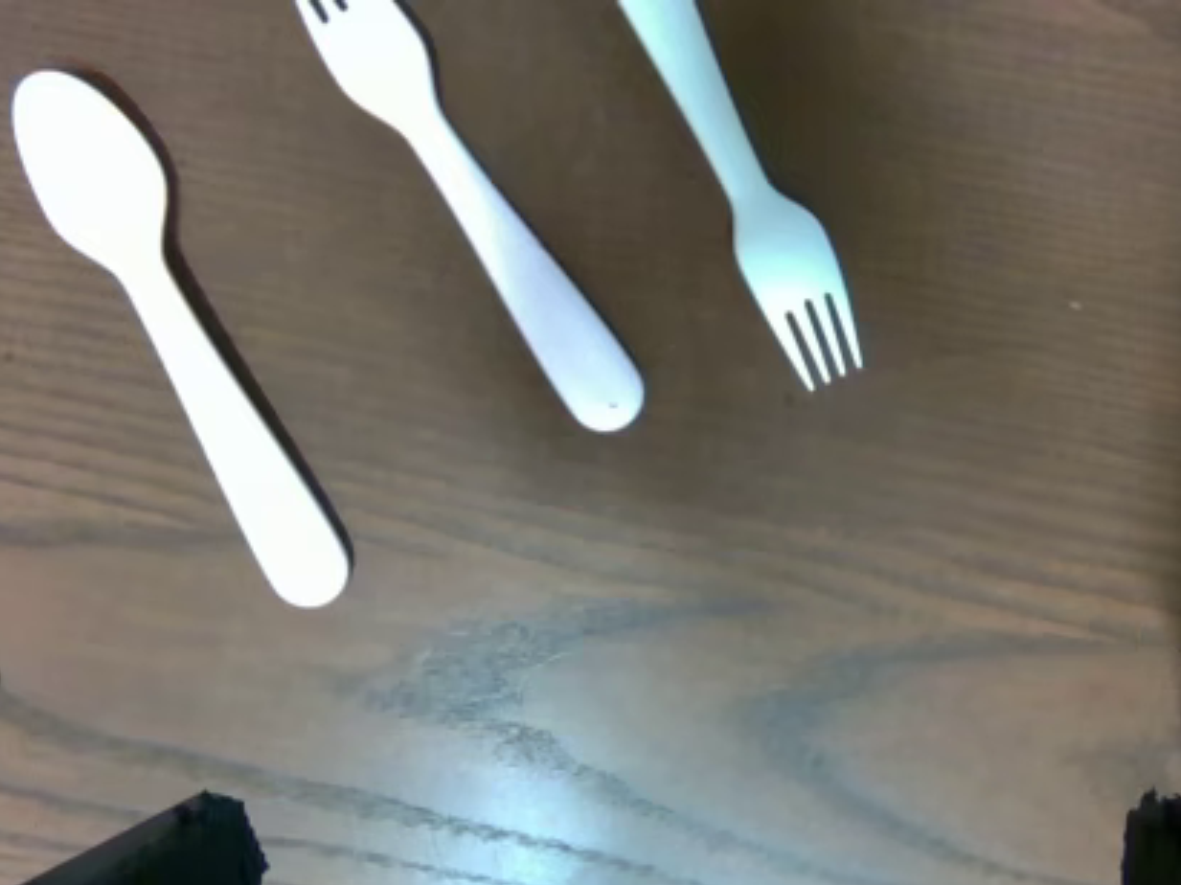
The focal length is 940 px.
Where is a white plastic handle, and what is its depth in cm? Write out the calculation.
Location: (294, 544)
Opposite edges: (147, 268), (327, 602)
Size in the image = sqrt((327 - 147)^2 + (602 - 268)^2) = 379 px
True size ≈ 10.7 cm
Distance = focal length * true size / size in the image = 940 * 10.7 / 379 = 26.5 cm
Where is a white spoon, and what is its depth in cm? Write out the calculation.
Location: (90, 162)
Opposite edges: (44, 72), (310, 604)
Size in the image = sqrt((310 - 44)^2 + (604 - 72)^2) = 595 px
True size ≈ 16.6 cm
Distance = focal length * true size / size in the image = 940 * 16.6 / 595 = 26.2 cm
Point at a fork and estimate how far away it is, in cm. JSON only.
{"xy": [785, 262], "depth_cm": 26.3}
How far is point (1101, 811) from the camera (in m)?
0.28
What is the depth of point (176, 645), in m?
0.26
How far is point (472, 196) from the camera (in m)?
0.27
